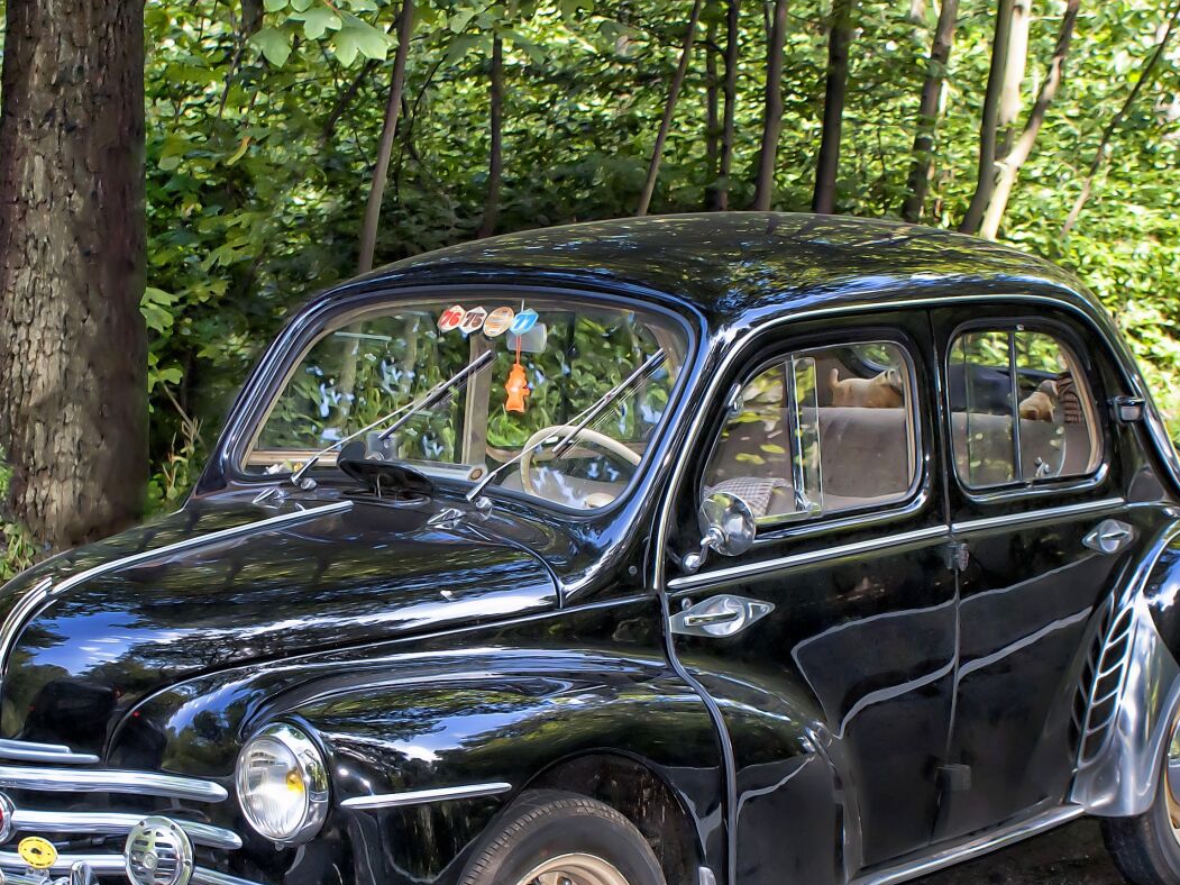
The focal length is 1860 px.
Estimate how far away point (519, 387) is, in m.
4.36
